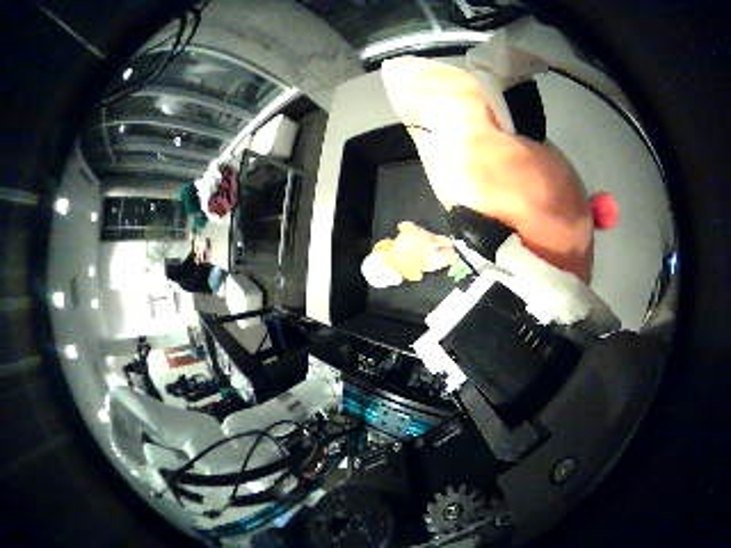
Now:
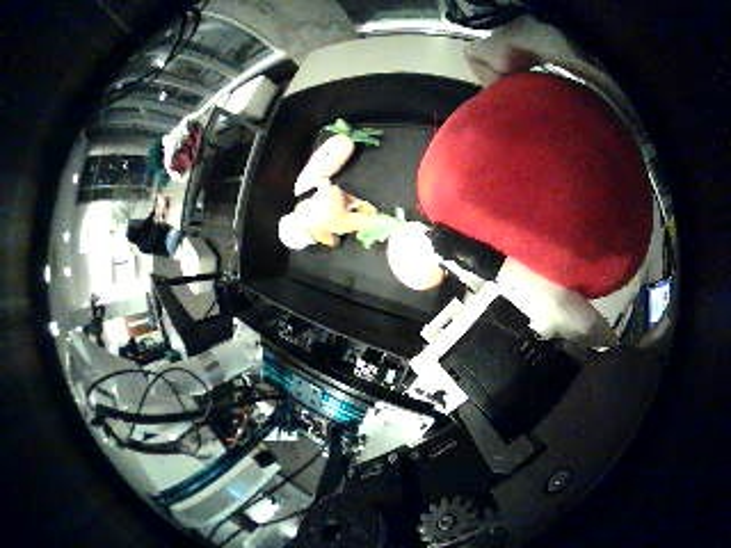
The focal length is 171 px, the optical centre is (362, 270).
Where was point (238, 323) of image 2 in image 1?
[315, 360]
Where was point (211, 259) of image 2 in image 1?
[257, 294]
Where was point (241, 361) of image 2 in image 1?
[322, 398]
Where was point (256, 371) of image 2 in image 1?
[335, 405]
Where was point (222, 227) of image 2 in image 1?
[266, 264]
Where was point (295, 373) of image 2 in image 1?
[380, 403]
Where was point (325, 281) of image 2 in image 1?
[409, 313]
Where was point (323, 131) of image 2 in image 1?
[381, 168]
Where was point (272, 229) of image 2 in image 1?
[355, 268]
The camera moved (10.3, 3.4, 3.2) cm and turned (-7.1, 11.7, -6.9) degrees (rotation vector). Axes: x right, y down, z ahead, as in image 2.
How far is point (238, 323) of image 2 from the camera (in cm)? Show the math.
Match in image 1: (315, 360)
Lens distortion: too large to triangulate
Depth by eye ≈ 44.4 cm
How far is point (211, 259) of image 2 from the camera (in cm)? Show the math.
Match in image 1: (257, 294)
Lens distortion: too large to triangulate
Depth by eye ≈ 155.6 cm
